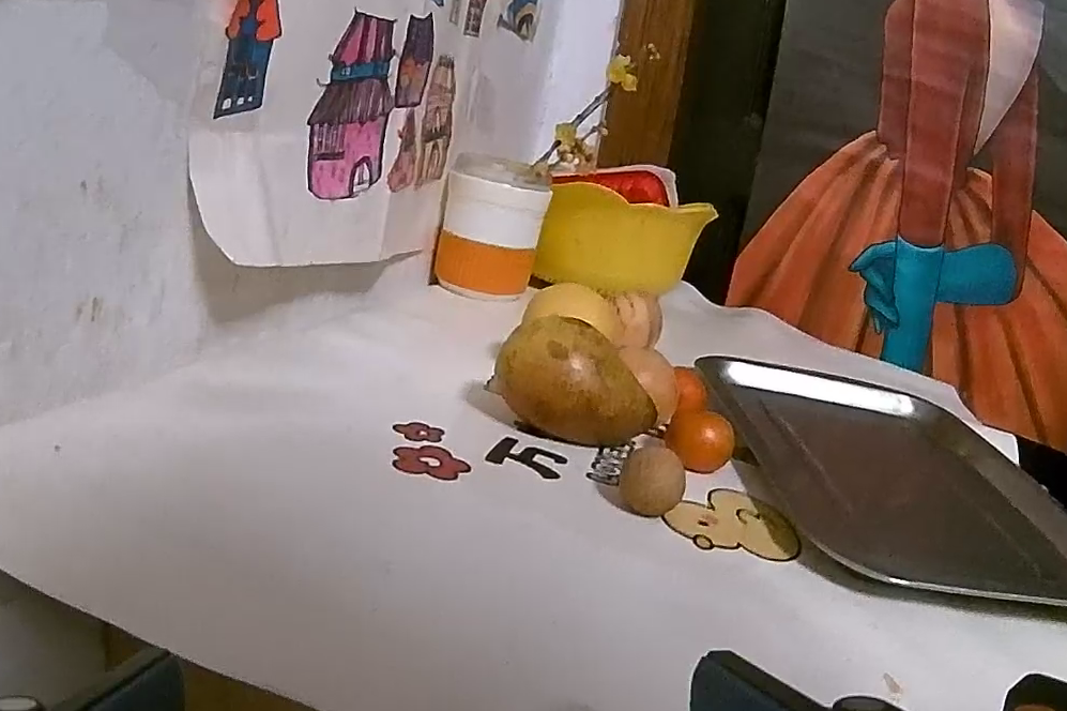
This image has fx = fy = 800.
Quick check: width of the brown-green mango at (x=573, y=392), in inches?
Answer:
approx. 2.1in
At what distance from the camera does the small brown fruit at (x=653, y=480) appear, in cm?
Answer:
approx. 29.4cm
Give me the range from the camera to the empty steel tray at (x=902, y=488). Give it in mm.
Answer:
approx. 385mm
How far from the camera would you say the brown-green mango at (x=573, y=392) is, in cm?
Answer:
approx. 34.0cm
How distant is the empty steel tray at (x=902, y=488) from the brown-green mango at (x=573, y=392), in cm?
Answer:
approx. 20.9cm
